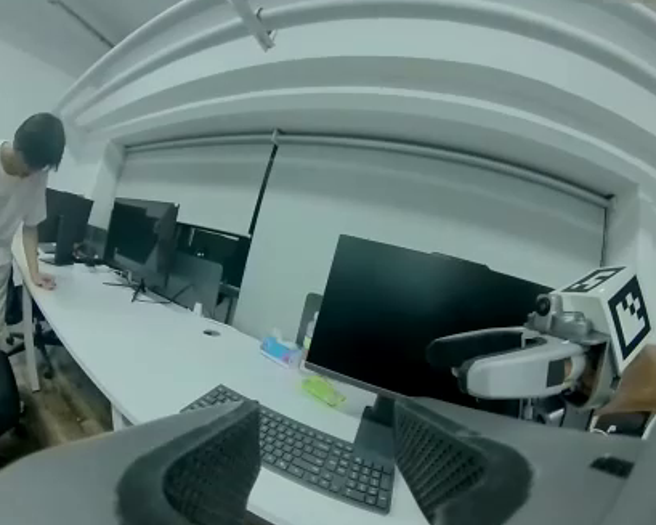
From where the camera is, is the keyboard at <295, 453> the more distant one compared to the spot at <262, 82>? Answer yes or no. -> no
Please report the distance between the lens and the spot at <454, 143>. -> 98.9 cm
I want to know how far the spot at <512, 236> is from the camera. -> 91.5 cm
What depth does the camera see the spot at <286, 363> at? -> 74.0 cm
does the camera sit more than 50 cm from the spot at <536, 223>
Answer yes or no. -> yes
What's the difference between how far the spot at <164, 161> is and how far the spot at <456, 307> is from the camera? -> 118.1 cm
